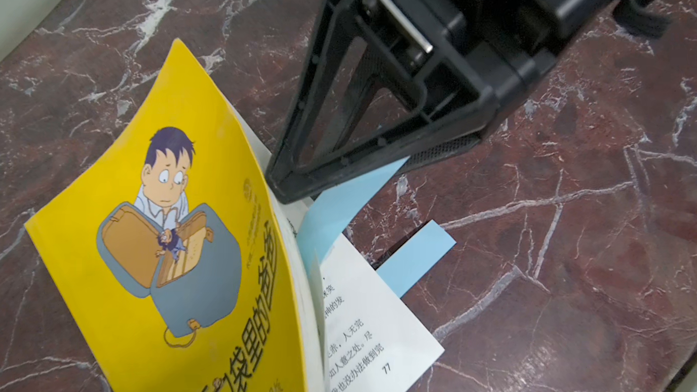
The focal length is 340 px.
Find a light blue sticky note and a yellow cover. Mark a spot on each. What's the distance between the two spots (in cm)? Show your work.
Light blue sticky note: at (430, 243), depth ≈ 21.1 cm
Yellow cover: at (184, 310), depth ≈ 18.5 cm
Gap in the image plane ≈ 14.6 cm
Depth gap = 21.1 − 18.5 = 2.6 cm
Distance = √(gap in the image plane² + depth gap²) = √(14.6² + 2.6²) = 14.8 cm
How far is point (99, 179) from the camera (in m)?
0.221
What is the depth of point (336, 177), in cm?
12.8
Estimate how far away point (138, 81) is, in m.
0.257
